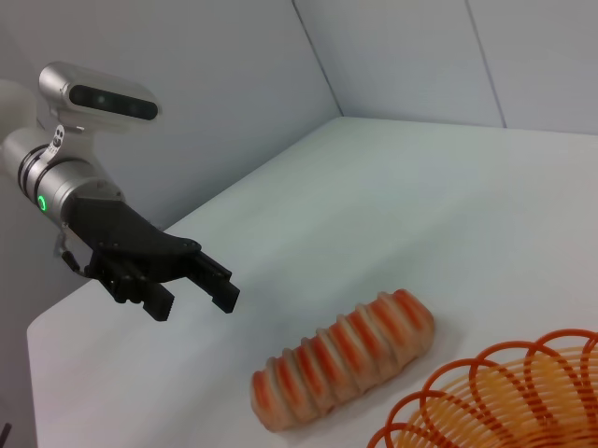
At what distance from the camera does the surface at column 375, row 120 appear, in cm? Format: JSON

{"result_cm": 91.4}

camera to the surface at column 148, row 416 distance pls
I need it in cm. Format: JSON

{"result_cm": 52.6}

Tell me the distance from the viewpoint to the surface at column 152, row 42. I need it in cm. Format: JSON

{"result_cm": 87.5}

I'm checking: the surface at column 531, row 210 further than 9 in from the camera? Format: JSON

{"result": true}

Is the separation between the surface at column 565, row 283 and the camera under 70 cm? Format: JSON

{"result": true}

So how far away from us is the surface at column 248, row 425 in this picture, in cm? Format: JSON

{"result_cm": 45.5}

